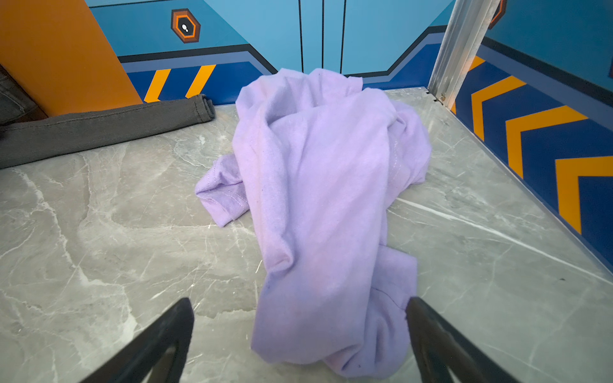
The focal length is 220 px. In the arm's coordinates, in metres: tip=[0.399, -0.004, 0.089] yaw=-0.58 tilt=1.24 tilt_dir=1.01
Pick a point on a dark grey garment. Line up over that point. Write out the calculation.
Dark grey garment: at (75, 132)
Where the gripper would land: (301, 331)
Error right in the image ≈ -0.352 m
Error up in the image ≈ 0.267 m
Image right, in the arm's axes = (cos(yaw), sin(yaw)) = (cos(-0.58), sin(-0.58)) = (0.836, -0.548)
Image up, in the arm's axes = (-sin(yaw), cos(yaw)) = (0.548, 0.836)
Move = error right * image right + error up * image up = -0.352 * (0.836, -0.548) + 0.267 * (0.548, 0.836) = (-0.148, 0.416) m
Goal = tip + move = (0.399, -0.004) + (-0.148, 0.416) = (0.251, 0.412) m
Length of the move = sqrt((-0.148)^2 + 0.416^2) = 0.442 m
Lined up before moving (within 0.02 m)? 0.442 >= 0.02, so no
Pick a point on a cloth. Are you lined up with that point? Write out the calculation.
Cloth: at (330, 146)
Where the gripper would land: (301, 331)
Error right in the image ≈ 0.032 m
Error up in the image ≈ 0.138 m
Image right, in the arm's axes = (cos(yaw), sin(yaw)) = (cos(-0.58), sin(-0.58)) = (0.836, -0.548)
Image up, in the arm's axes = (-sin(yaw), cos(yaw)) = (0.548, 0.836)
Move = error right * image right + error up * image up = 0.032 * (0.836, -0.548) + 0.138 * (0.548, 0.836) = (0.102, 0.098) m
Goal = tip + move = (0.399, -0.004) + (0.102, 0.098) = (0.501, 0.094) m
Length of the move = sqrt(0.102^2 + 0.098^2) = 0.141 m
Lined up (within 0.02 m)? 0.141 >= 0.02, so no
